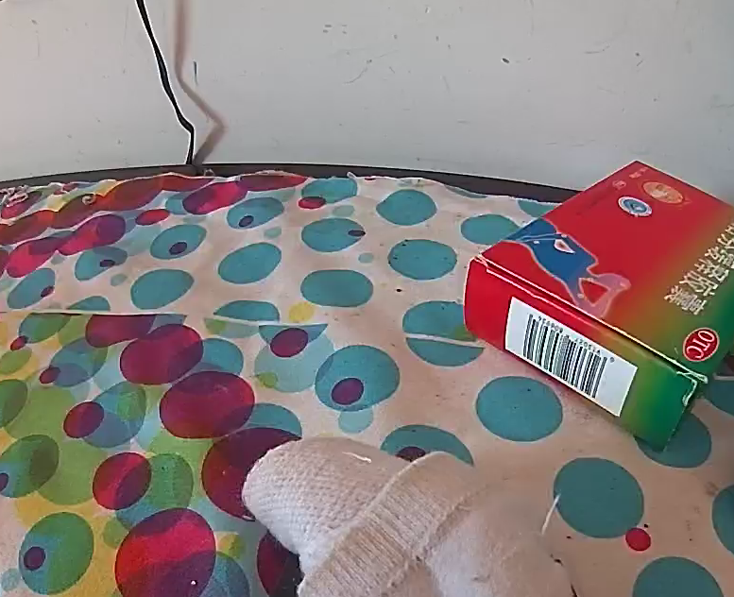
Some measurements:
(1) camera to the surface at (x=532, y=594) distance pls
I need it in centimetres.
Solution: Somewhere near 8.1 centimetres.
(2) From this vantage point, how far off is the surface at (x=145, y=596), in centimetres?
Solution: Maybe 11.9 centimetres.
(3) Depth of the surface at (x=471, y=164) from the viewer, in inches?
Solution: It's about 11.5 inches away.
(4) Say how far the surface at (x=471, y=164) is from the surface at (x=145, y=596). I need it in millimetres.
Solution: That's roughly 245 millimetres.
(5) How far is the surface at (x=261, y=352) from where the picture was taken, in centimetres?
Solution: That's 18.0 centimetres.
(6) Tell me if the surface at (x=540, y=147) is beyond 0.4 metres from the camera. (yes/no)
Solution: no
